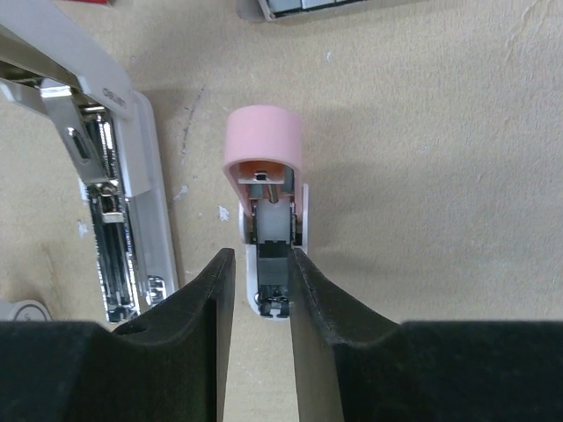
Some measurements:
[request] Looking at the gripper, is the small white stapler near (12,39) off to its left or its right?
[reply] left
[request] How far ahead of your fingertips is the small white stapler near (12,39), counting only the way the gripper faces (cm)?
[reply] 1.1
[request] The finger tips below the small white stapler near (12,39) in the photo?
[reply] yes
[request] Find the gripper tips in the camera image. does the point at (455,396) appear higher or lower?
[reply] lower
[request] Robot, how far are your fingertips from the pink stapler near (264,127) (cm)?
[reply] 6.4
